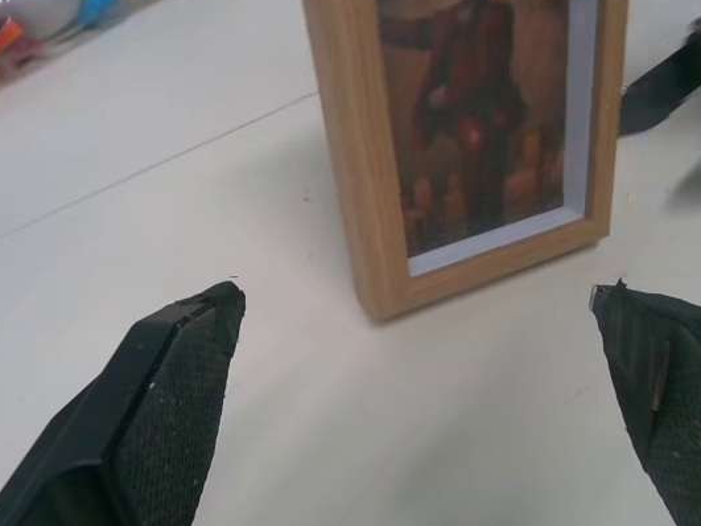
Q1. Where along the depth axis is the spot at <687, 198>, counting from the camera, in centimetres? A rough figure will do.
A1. 23 centimetres

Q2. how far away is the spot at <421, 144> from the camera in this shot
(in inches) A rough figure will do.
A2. 7 inches

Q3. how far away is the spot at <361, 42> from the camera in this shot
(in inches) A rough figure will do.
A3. 6 inches

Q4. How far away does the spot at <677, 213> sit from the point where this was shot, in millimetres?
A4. 231 millimetres

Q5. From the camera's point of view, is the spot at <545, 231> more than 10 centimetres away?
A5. Yes

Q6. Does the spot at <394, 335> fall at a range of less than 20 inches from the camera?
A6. Yes

